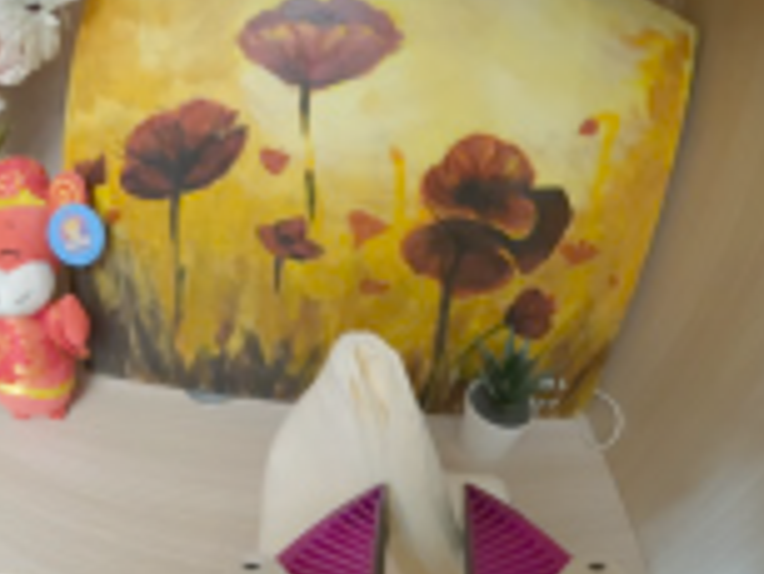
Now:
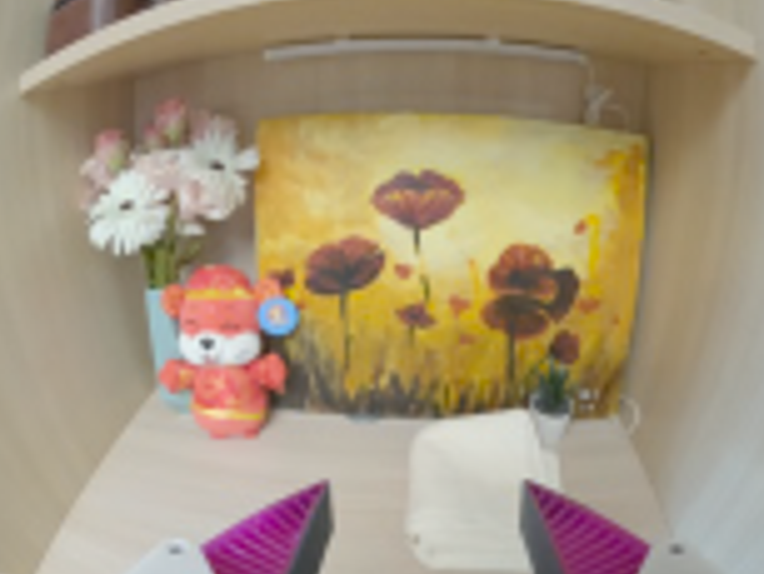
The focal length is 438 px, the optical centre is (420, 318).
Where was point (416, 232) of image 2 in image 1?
[305, 94]
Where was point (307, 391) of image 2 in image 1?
[126, 352]
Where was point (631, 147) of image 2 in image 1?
[677, 34]
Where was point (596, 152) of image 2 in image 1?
[628, 24]
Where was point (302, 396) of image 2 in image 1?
[120, 359]
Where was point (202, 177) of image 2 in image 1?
[0, 23]
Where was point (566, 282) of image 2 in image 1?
[552, 209]
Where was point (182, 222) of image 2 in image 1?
out of view
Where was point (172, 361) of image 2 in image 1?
out of view
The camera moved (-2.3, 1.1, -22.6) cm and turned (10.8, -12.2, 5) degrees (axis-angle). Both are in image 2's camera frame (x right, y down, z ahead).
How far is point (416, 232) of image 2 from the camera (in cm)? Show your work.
In image 1: (305, 94)
Lens distortion: too large to triangulate
Depth ≈ 51.2 cm
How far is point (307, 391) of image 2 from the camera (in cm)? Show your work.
In image 1: (126, 352)
Lens distortion: too large to triangulate
Depth ≈ 57.6 cm
